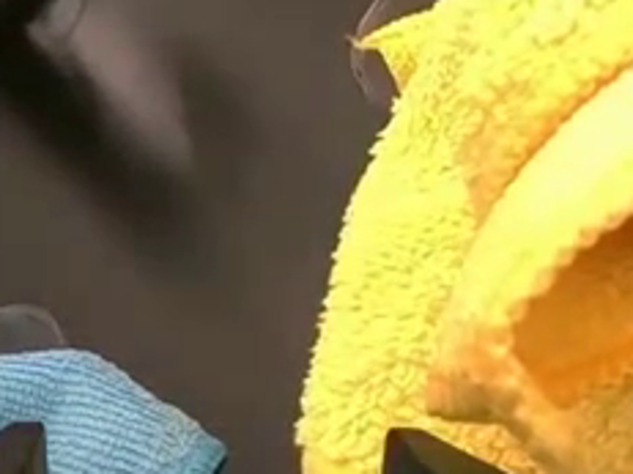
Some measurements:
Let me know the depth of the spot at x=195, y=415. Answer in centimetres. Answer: about 31.0 cm
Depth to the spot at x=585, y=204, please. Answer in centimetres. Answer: about 8.1 cm
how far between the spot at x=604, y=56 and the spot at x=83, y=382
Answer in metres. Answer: about 0.108 m
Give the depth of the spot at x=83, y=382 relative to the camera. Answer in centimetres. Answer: about 15.9 cm
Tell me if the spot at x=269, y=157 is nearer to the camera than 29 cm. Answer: no
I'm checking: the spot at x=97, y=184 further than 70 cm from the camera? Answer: no
